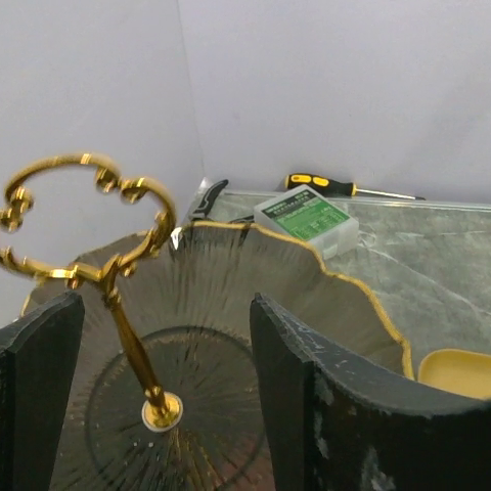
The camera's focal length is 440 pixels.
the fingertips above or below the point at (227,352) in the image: Above.
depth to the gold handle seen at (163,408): 17.4cm.
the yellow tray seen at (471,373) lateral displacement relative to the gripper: 27.3cm right.
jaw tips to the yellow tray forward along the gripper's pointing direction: 8.8cm.
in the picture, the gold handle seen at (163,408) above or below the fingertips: Below.
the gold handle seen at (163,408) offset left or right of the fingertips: 0.1cm left.
